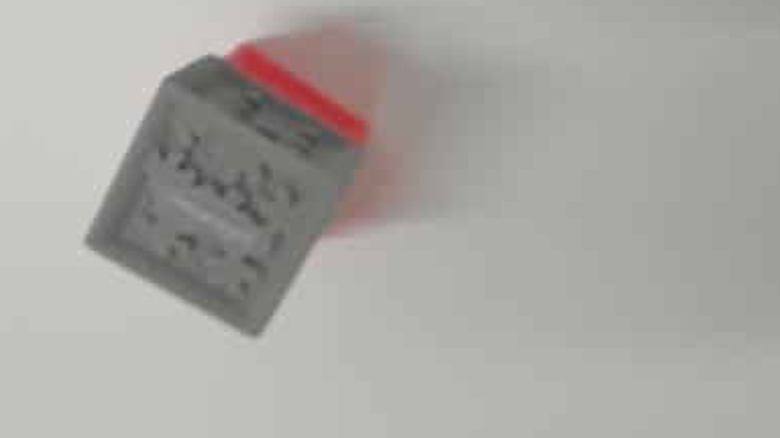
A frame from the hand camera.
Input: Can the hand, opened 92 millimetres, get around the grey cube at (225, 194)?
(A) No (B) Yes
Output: (B)
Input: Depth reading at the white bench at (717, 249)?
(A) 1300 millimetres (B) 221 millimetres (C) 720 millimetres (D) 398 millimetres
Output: (D)
